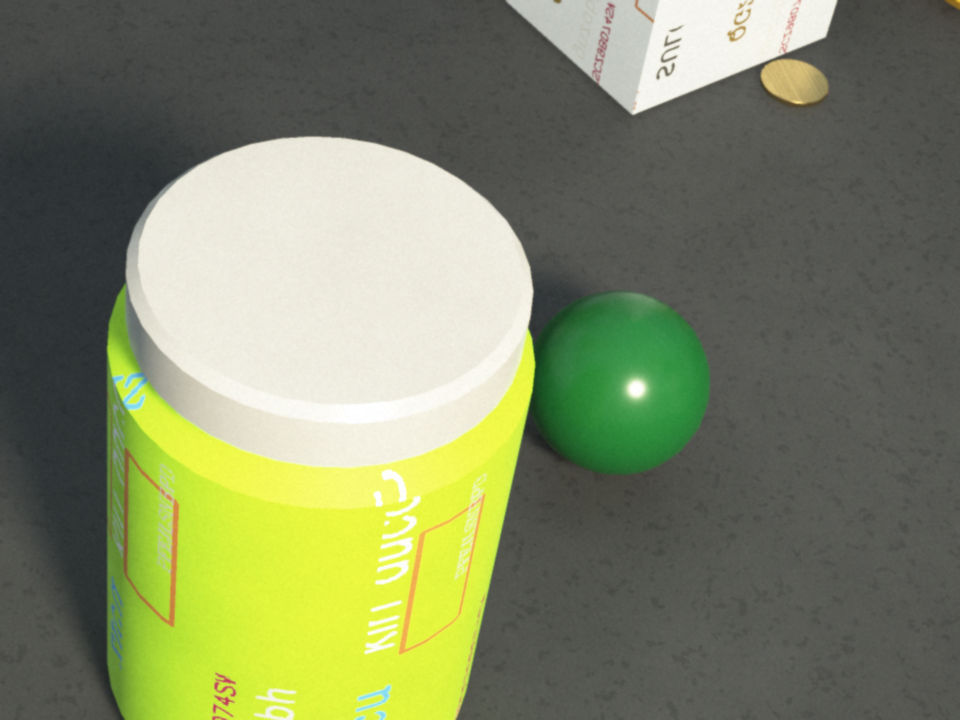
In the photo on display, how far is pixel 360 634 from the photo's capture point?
14.42 inches

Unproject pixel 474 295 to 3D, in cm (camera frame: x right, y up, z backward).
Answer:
(-0.1, 1.1, -34.9)

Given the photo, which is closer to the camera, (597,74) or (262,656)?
(262,656)

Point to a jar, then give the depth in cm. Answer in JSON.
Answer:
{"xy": [310, 436], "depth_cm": 33.0}

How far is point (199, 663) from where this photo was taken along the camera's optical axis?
37.7cm

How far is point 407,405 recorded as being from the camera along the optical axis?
0.331 metres

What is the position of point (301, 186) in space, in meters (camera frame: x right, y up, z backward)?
(-0.032, 0.031, -0.362)

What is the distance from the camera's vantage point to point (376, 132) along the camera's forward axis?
0.560 m

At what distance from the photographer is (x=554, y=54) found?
59.4 cm

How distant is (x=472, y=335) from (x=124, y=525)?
77 millimetres

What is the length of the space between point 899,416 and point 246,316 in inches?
8.86

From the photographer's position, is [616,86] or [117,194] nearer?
[117,194]

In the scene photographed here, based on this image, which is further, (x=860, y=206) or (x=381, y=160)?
(x=860, y=206)

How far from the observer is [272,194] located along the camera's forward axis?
1.181 ft

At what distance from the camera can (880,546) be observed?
1.577 ft

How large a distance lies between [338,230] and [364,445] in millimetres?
43

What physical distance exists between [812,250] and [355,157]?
212 mm

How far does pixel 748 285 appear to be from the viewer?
53.7 centimetres
